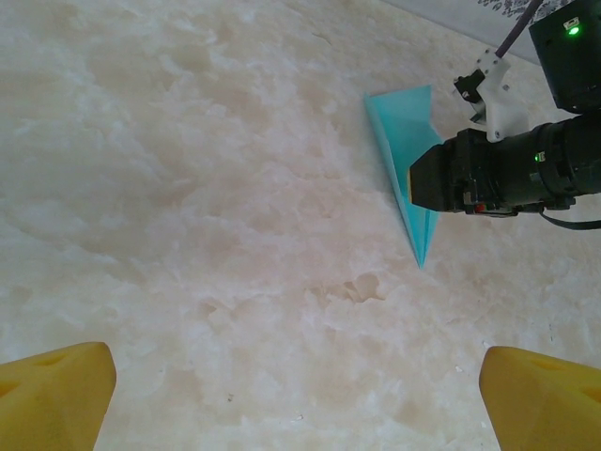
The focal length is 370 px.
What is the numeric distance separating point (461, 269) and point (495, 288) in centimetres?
5.4

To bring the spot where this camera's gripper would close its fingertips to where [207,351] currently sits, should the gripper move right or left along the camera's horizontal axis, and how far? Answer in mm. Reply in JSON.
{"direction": "left", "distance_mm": 65}

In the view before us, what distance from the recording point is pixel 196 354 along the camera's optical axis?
0.883 feet

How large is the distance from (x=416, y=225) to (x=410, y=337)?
116 millimetres

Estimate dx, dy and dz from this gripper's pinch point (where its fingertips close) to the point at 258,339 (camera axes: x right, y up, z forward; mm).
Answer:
(-29, -53, 198)

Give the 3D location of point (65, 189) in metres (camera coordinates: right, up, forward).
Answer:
(-0.169, 0.029, 0.270)

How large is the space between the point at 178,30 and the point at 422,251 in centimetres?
33.5

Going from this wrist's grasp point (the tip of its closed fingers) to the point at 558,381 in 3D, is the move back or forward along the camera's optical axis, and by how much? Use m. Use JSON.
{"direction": "back", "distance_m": 0.023}

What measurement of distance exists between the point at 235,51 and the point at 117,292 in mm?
271

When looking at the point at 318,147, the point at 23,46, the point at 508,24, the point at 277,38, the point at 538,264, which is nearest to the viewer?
the point at 23,46

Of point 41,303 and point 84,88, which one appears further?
point 84,88

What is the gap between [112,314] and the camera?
10.05 inches

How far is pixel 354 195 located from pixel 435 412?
8.61 inches

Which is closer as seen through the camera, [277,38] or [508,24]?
[277,38]

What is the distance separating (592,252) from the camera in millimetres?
544

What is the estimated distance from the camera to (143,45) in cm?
34.1

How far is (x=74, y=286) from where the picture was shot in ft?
0.82

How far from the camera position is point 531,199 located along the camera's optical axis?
283 mm

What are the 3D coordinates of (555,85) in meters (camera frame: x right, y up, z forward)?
(0.169, 0.092, 0.236)

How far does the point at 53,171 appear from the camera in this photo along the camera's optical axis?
0.890 ft

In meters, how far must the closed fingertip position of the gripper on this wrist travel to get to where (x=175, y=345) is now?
0.20

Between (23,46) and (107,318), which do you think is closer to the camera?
(107,318)

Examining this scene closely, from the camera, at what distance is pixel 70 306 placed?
0.25 meters

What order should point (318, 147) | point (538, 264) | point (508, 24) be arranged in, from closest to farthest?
1. point (318, 147)
2. point (538, 264)
3. point (508, 24)

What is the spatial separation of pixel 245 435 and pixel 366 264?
0.18m

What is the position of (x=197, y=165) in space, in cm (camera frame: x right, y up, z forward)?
(-8.4, 5.5, 32.2)

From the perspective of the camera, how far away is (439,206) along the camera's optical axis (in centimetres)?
32.5
